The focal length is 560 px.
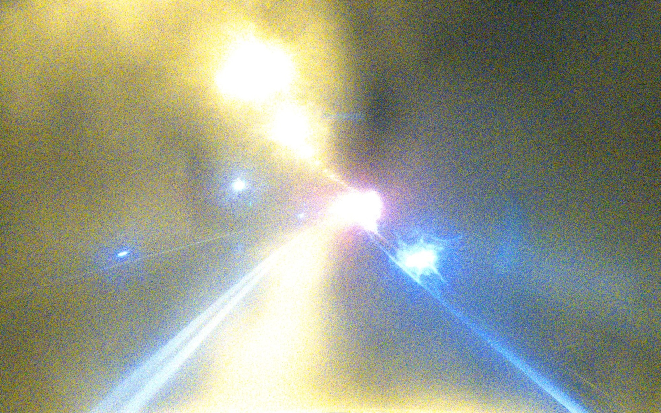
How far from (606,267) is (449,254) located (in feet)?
27.3

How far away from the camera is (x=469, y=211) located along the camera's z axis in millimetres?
14869

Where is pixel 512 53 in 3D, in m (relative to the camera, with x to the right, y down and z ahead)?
(3.24, -2.61, 10.20)

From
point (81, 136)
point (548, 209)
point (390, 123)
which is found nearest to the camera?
point (548, 209)

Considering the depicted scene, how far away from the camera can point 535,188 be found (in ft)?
33.3

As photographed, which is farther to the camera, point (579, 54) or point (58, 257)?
point (58, 257)

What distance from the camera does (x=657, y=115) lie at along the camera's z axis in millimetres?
6411

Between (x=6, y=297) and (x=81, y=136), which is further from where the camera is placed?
(x=81, y=136)

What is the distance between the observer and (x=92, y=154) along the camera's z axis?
51.6ft

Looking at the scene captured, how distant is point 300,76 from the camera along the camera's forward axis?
16.2 m

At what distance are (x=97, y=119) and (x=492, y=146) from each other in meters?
10.7

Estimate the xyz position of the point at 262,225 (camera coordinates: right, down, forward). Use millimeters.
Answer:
(-5088, 1458, 38627)

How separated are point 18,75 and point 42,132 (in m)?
1.64

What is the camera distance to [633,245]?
22.0 feet

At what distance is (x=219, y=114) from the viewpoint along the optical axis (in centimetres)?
2293

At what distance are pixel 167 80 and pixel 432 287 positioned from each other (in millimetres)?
10116

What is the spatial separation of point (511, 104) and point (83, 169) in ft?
37.0

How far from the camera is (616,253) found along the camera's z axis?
7159mm

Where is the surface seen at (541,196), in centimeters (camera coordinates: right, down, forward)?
(361, -11, 973)

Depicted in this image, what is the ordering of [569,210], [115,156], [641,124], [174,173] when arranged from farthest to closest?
[174,173] > [115,156] > [569,210] > [641,124]

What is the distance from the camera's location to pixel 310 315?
7.57 metres

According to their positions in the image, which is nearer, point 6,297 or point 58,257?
point 6,297

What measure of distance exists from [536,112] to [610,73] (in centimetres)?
264
